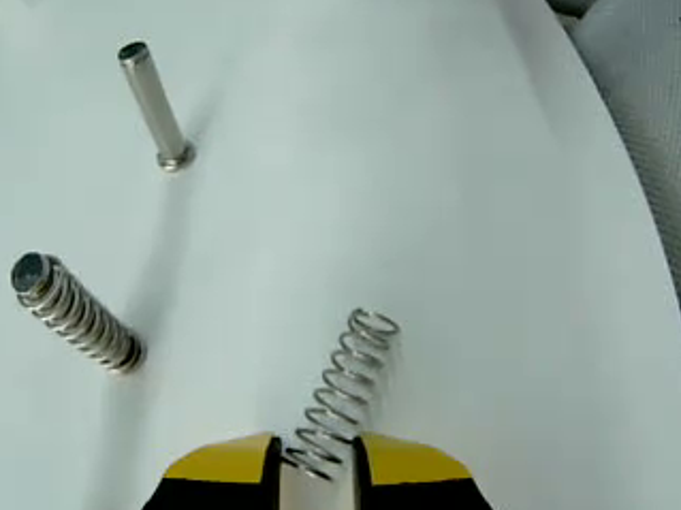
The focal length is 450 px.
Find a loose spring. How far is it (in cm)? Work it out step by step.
Position in the image: (346, 380)
Edges: (320, 382), (374, 408)
Apparent size = √((374 - 320)² + (408 - 382)²) = 60 px
Real size ≈ 1.8 cm
Distance = focal length × real size / apparent size = 450 × 1.8 / 60 = 13.5 cm
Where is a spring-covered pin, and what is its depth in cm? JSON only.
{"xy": [77, 312], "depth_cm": 10.8}
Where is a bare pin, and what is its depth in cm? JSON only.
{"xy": [156, 107], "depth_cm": 15.8}
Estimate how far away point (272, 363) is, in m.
0.139
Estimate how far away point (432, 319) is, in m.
0.142
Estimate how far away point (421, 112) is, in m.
0.194
